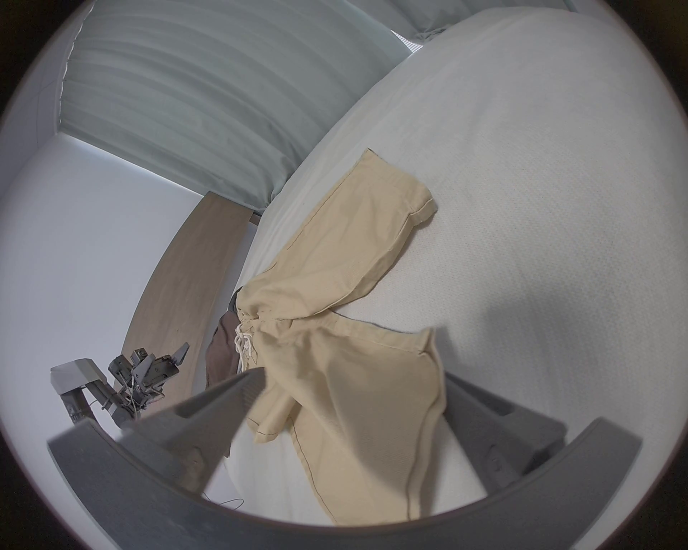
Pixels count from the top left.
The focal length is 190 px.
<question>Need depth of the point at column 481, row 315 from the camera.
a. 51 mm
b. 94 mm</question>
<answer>b</answer>
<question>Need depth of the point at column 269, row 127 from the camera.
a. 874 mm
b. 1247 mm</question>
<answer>a</answer>
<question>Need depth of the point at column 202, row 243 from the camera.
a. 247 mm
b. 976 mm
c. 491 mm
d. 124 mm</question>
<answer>b</answer>
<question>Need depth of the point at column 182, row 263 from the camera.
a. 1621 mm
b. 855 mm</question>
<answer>b</answer>
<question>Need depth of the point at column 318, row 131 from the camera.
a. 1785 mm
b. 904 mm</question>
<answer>b</answer>
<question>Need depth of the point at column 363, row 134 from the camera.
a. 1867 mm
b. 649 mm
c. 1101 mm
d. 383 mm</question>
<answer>d</answer>
